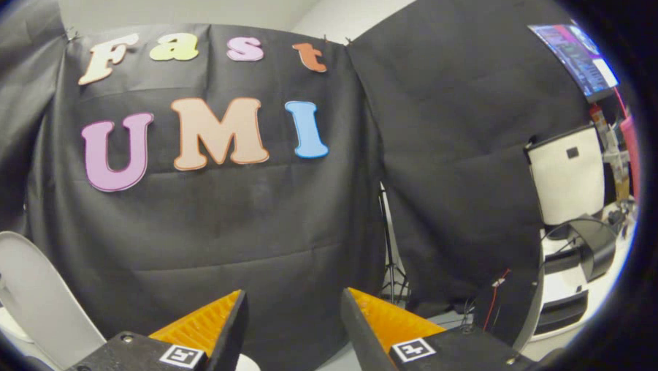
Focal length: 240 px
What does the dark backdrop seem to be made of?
Black fabric
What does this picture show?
A fisheye view from a gripper with two orange-yellow fingers, facing a black fabric backdrop with colourful letters on it, with a screen and some room clutter off to the right.
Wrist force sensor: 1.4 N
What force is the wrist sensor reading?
The wrist force sensor reads 1.4 N.
Tell me the distance between the camera and the black cloth wall at (203, 232). (Unit: cm) Use a full sentence.
By my estimate, the black cloth wall at (203, 232) is 65.2 cm from the camera.
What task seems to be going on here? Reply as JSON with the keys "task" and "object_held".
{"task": "unclear; the open gripper is facing a backdrop with letters", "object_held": null}
